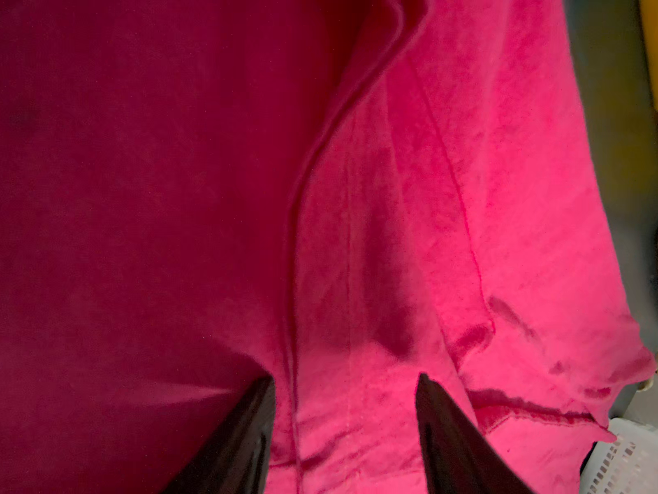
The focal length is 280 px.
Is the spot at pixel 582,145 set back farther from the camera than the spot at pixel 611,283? No
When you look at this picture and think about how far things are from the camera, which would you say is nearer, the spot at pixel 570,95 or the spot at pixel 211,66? The spot at pixel 211,66
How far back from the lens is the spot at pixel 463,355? 13.4 cm
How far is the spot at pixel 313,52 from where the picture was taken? 7.2 cm
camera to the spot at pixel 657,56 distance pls 14.3 cm
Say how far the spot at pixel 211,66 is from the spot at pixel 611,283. 28.0 cm
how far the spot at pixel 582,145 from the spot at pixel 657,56 8.9 cm
